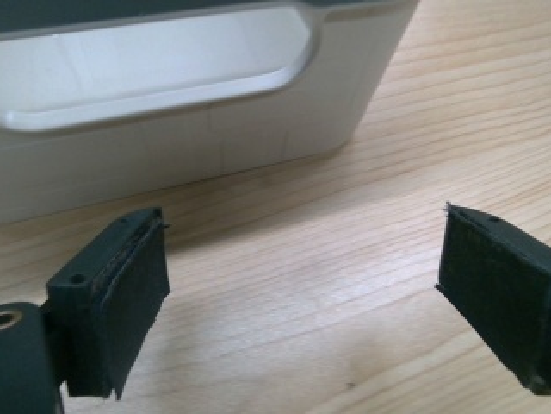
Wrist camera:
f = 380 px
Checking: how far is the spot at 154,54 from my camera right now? Roughly 0.198 meters.
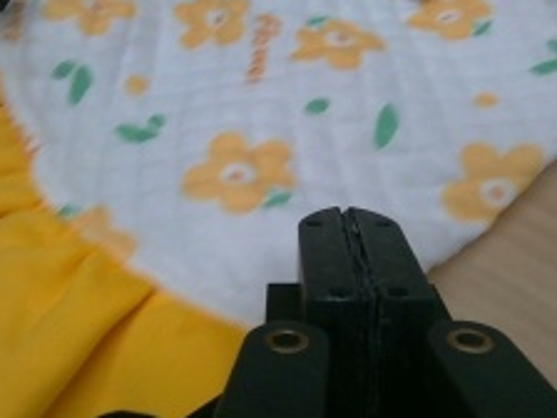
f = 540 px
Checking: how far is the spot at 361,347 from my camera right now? Roughly 0.078 meters.
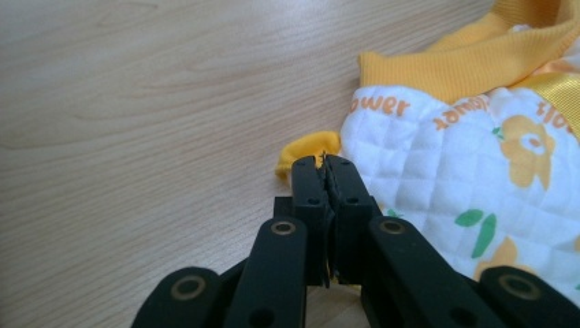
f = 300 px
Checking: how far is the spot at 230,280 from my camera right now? Roughly 0.063 meters.
